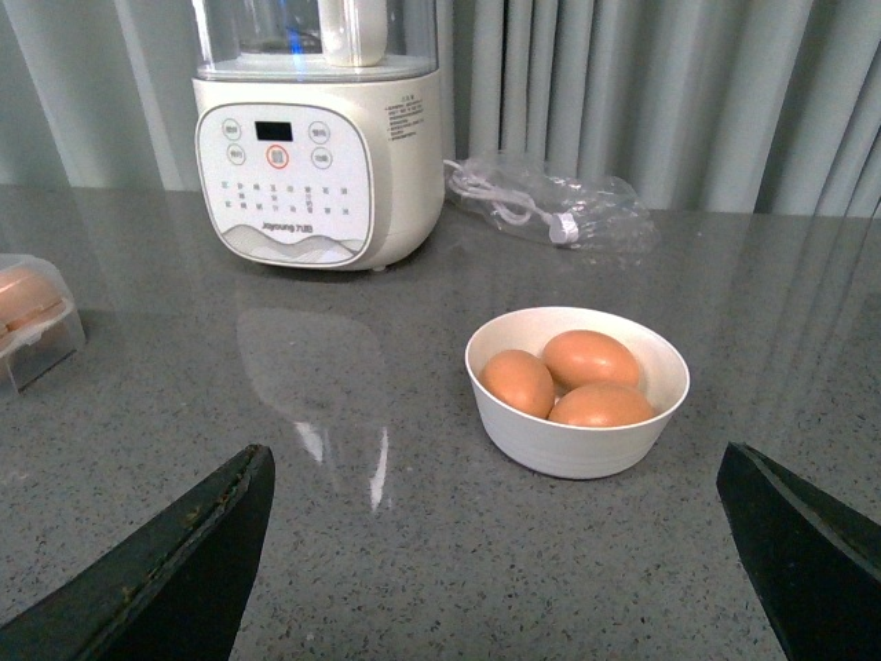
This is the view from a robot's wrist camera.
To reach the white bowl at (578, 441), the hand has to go right.
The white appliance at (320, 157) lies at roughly forty-two centimetres from the camera.
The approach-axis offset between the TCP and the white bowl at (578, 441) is twelve centimetres.
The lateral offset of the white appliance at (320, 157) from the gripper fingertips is ten centimetres to the left.
